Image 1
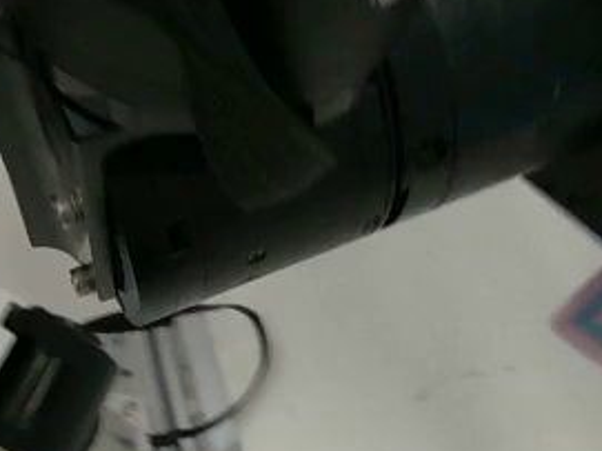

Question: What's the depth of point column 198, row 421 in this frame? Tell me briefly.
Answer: 53.9 cm from the camera.

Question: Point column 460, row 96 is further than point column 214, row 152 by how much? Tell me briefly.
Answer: Just about 2.5 cm.

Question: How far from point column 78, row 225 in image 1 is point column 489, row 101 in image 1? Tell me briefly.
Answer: That's roughly 6.8 cm.

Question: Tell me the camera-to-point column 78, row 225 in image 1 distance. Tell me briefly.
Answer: Estimated at 14.0 cm.

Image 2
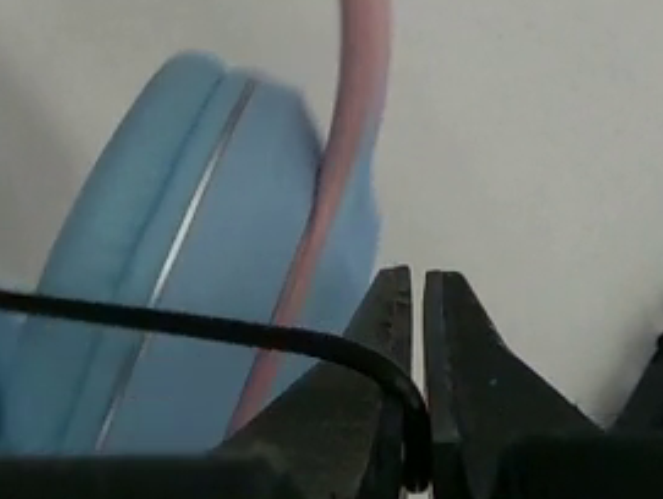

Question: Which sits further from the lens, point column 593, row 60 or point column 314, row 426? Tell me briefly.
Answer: Looks like point column 593, row 60.

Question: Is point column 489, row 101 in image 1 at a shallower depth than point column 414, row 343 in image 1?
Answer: yes

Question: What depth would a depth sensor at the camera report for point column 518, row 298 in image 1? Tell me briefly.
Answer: Its depth is about 54.7 cm.

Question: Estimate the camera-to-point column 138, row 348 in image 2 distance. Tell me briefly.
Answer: About 17.4 cm from the camera.

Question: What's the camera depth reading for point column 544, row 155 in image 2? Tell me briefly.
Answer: About 51.4 cm.

